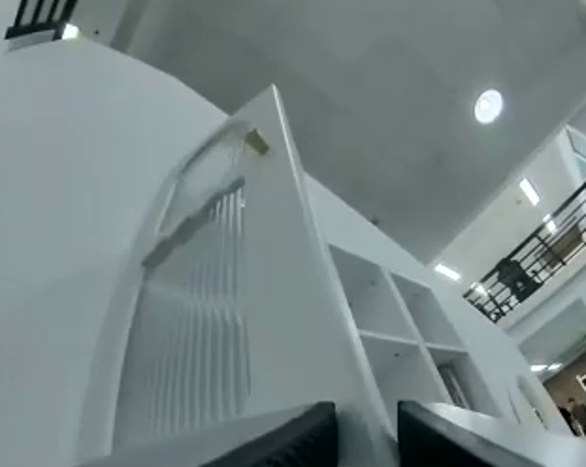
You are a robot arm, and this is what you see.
Input: Between pixel [326, 16] and pixel [355, 304], what's closest to the camera?
Output: pixel [355, 304]
Input: Between pixel [159, 102] and pixel [144, 40], what's closest to the camera?
Output: pixel [159, 102]
Input: How far away does pixel [439, 21] sit from the point where this was shot, in cm?
Output: 361 cm from the camera.
Input: Work out how far pixel [585, 57] is from the camera's viewpoint. (in cm)
Output: Approximately 318 cm.
Input: Along the viewing direction, how far away is pixel [583, 136], in cm?
Output: It's 354 cm away.
Input: Measure how far pixel [439, 21] and pixel [326, 16] are from each other. (in cm)
Output: It comes to 176 cm.
Input: Work out how far pixel [355, 304] is from pixel [585, 57]. (in cm)
Output: 663 cm
